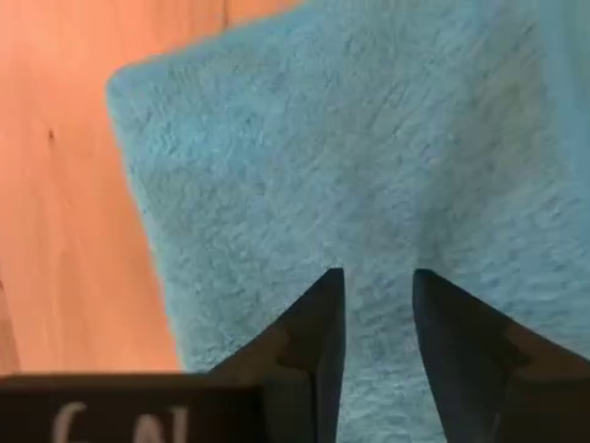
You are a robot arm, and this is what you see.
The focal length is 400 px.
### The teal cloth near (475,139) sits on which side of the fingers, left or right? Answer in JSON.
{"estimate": "right"}

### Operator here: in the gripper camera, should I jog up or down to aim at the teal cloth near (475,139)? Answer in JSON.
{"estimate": "up"}

